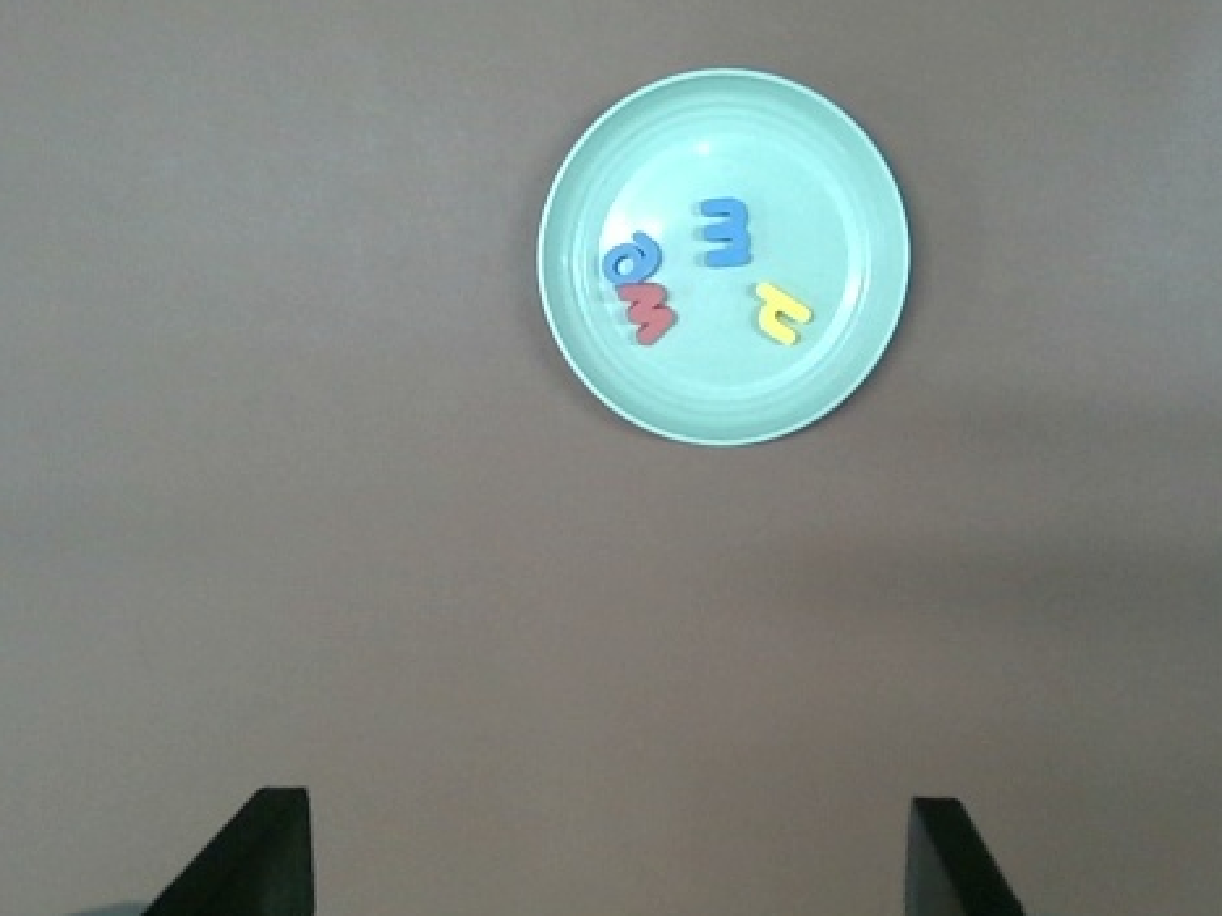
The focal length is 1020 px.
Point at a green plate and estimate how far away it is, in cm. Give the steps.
Position in the image: (825, 192)
Edges: (723, 69), (723, 446)
Size in the image = 446 - 69 = 377 px
Actual size ~ 20.1 cm
Depth = focal length * actual size / size in the image = 1020 * 20.1 / 377 = 54.4 cm
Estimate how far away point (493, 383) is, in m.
0.587
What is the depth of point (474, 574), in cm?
60.7
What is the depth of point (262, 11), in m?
0.559
